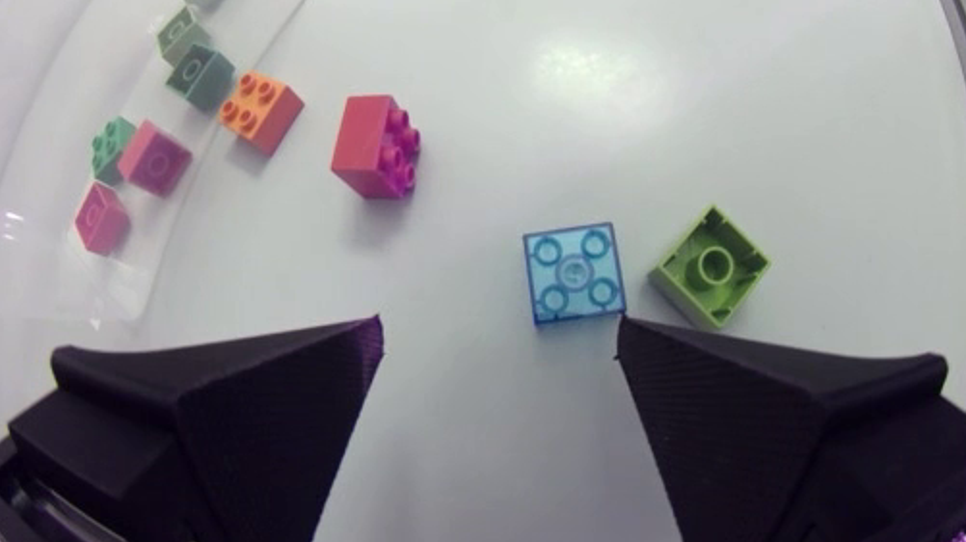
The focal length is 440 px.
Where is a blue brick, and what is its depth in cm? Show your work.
Location: (573, 272)
Opposite edges: (528, 280), (620, 267)
Size in the image = sqrt((620 - 528)^2 + (280 - 267)^2) = 93 px
Physical size: about 3.1 cm
Distance from the camera = focal length * physical size / size in the image = 440 * 3.1 / 93 = 14.7 cm
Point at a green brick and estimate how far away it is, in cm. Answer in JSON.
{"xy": [710, 267], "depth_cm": 14.2}
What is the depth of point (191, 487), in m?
0.037
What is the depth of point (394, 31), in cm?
20.6
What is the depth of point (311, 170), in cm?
18.8
